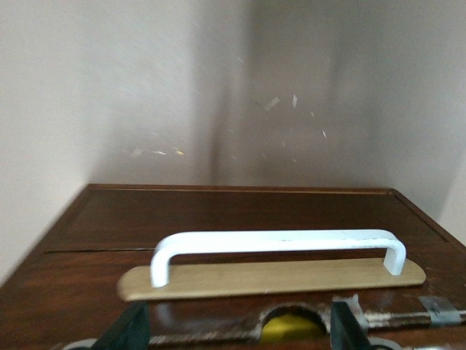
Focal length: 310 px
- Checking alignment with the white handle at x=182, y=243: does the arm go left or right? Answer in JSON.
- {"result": "left"}
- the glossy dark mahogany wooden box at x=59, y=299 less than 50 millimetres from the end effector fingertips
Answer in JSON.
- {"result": false}
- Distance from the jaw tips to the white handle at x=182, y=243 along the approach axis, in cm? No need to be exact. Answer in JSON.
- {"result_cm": 2}
